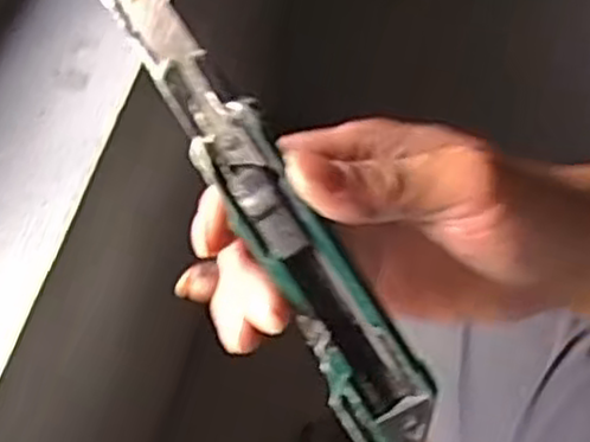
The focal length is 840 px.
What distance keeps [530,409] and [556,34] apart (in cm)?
42.5

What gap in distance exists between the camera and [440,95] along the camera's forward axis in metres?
0.929

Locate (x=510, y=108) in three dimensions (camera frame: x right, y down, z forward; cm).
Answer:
(23.6, -12.4, 93.7)

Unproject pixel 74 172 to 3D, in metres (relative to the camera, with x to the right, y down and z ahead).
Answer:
(-0.215, -0.047, 0.809)

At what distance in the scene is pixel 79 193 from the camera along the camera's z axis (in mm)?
802

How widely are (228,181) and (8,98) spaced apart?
62.7 centimetres

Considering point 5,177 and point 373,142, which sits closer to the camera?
point 373,142

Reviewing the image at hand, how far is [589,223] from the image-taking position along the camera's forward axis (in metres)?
0.317

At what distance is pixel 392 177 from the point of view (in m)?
0.282

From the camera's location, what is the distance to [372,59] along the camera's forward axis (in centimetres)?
90.4

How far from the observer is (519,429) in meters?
0.556

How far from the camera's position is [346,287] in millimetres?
287

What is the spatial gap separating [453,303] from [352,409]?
0.072 meters

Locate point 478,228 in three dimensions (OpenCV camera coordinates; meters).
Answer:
(0.062, 0.002, 0.291)

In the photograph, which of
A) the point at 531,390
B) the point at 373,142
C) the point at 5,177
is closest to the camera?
the point at 373,142

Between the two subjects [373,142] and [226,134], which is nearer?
[226,134]

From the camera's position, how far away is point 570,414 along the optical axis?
54.4 centimetres

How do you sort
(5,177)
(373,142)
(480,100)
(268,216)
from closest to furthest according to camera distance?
(268,216)
(373,142)
(5,177)
(480,100)

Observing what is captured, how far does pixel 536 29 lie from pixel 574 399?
16.50 inches

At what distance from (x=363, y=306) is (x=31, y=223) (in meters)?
0.564

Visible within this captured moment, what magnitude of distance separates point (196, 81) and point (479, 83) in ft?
2.220

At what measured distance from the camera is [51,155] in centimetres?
81.4
